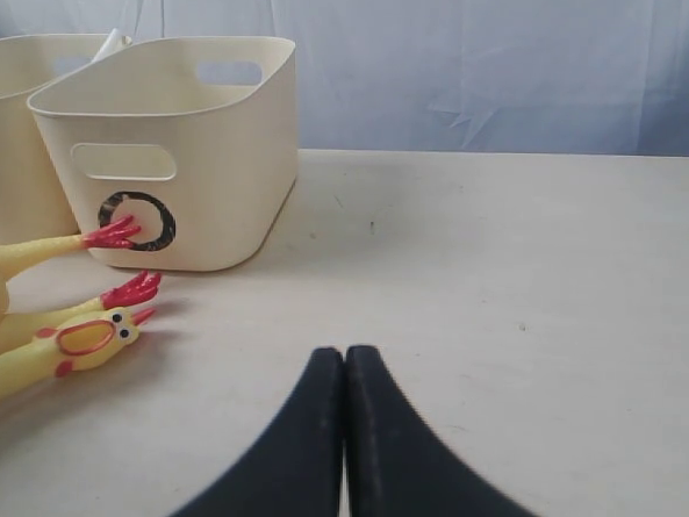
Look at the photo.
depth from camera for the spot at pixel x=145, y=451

Somewhere near 335 millimeters.

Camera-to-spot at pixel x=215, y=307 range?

443 millimeters from the camera.

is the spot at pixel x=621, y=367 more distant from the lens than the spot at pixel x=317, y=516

Yes.

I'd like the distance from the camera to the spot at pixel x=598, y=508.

292 millimeters or so.

